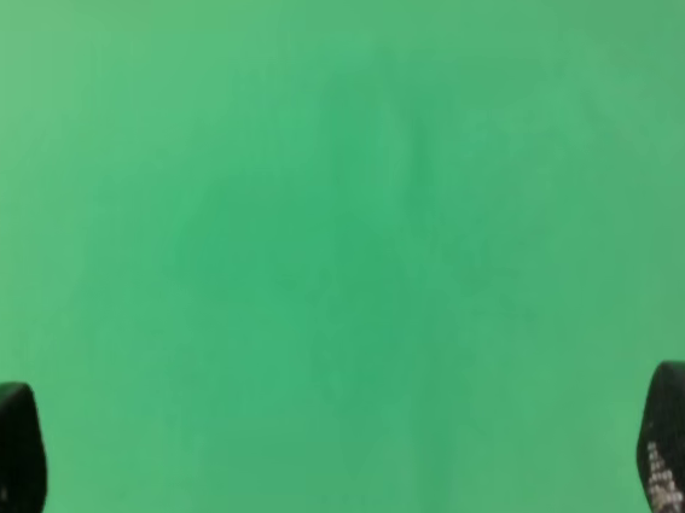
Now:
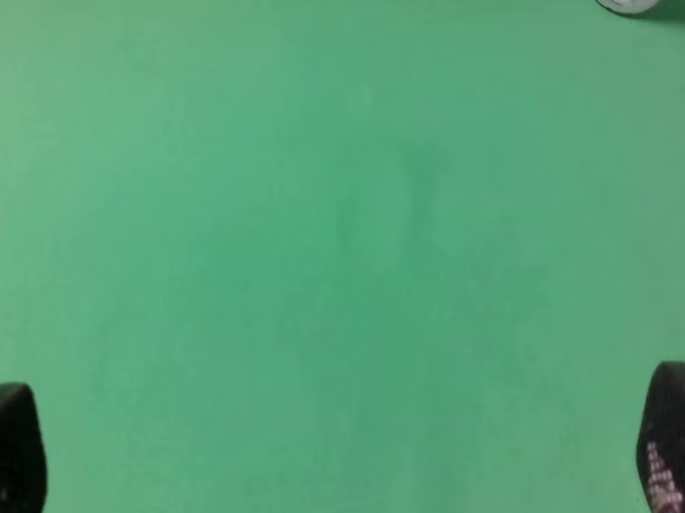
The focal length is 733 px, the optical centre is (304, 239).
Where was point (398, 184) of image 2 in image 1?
[395, 140]
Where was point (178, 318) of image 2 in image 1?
[168, 280]
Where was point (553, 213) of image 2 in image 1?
[555, 171]
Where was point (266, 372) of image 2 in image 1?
[259, 336]
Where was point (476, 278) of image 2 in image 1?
[474, 239]
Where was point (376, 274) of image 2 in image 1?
[372, 235]
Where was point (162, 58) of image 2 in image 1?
[149, 5]
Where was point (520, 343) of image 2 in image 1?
[517, 306]
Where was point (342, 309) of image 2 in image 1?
[337, 272]
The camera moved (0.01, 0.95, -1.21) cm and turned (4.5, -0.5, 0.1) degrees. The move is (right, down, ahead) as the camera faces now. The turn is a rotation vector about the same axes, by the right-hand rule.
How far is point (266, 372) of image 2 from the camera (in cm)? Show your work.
Match in image 1: (259, 336)
Lens distortion: small
Corrected for the turn = (259, 336) rotated by (-4.5, 0.5, -0.1) degrees = (265, 395)
Shift in y = 395 - 372 = 23 px
Pixels from centre = 395 - 239 = 156 px
Depth = (focal length * move down - pixels from centre * move ahead) / shift = (733 * 0.95 - 156 * (-1.21)) / 23 = (696.35 - (-188.76)) / 23 = 885.11 / 23 = 38.5 cm
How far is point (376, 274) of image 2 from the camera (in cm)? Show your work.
Match in image 1: (372, 235)
Lens distortion: small
Corrected for the turn = (372, 235) rotated by (-4.5, 0.5, -0.1) degrees = (379, 293)
Shift in y = 293 - 274 = 19 px
Pixels from centre = 293 - 239 = 54 px
Depth = (focal length * move down - pixels from centre * move ahead) / shift = (733 * 0.95 - 54 * (-1.21)) / 19 = (696.35 - (-65.34)) / 19 = 761.69 / 19 = 40.1 cm
